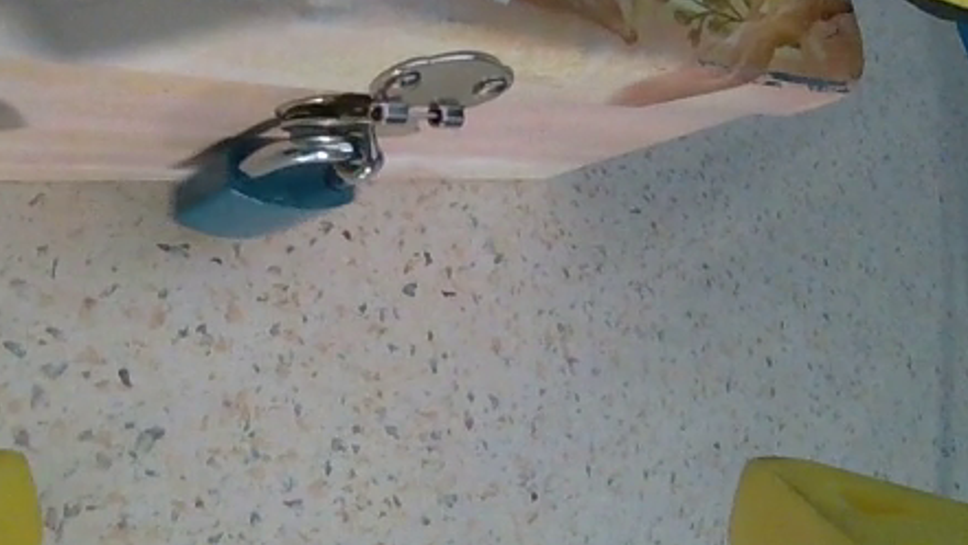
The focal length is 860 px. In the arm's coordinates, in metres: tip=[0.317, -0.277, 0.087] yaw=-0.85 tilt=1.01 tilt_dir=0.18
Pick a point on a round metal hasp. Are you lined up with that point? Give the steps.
Round metal hasp: pixel (437, 82)
Spot straight below the gripper: (112, 492)
Gap right in the picture ≈ 0.007 m
Gap up in the picture ≈ 0.052 m
Picture right, in the arm's axes = (cos(yaw), sin(yaw)) = (cos(-0.85), sin(-0.85)) = (0.660, -0.751)
Picture up, in the arm's axes = (-sin(yaw), cos(yaw)) = (0.751, 0.660)
Move = gap right × picture right + gap up × picture up = 0.007 × (0.660, -0.751) + 0.052 × (0.751, 0.660) = (0.044, 0.029) m
New position = tip + move = (0.317, -0.277) + (0.044, 0.029) = (0.361, -0.248) m
Distance to move = √(0.044² + 0.029²) = 0.053 m
Lined up (within 0.02 m)? 0.053 ≥ 0.02, so no
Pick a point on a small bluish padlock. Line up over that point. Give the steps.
Small bluish padlock: pixel (251, 192)
Spot straight below the gripper: (112, 492)
Gap right in the picture ≈ 0.002 m
Gap up in the picture ≈ 0.045 m
Picture right, in the arm's axes = (cos(yaw), sin(yaw)) = (cos(-0.85), sin(-0.85)) = (0.660, -0.751)
Picture up, in the arm's axes = (-sin(yaw), cos(yaw)) = (0.751, 0.660)
Move = gap right × picture right + gap up × picture up = 0.002 × (0.660, -0.751) + 0.045 × (0.751, 0.660) = (0.035, 0.028) m
New position = tip + move = (0.317, -0.277) + (0.035, 0.028) = (0.352, -0.249) m
Distance to move = √(0.035² + 0.028²) = 0.045 m
Lined up already (within 0.02 m)? 0.045 ≥ 0.02, so no
